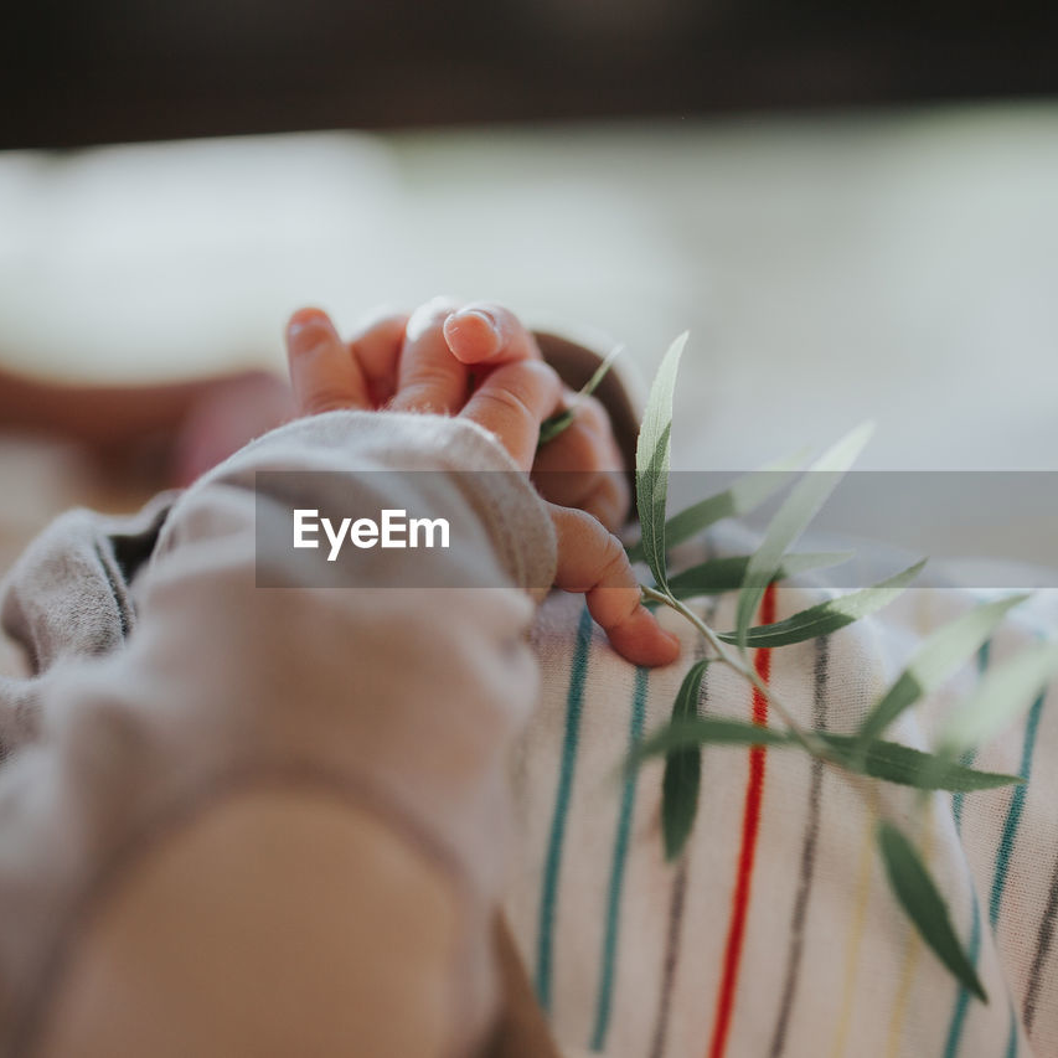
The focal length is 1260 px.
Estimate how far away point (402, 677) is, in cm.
19.8
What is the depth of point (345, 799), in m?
0.190
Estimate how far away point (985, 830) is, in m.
0.262
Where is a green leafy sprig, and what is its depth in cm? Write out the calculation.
Pixel: (801, 629)
Edge pixels: (602, 367), (982, 996)
Size in pixels = √((982 − 602)² + (996 − 367)²) = 735 px
Actual size ≈ 14.0 cm
Distance from the camera = focal length × actual size / size in pixels = 1260 × 14.0 / 735 = 24.0 cm
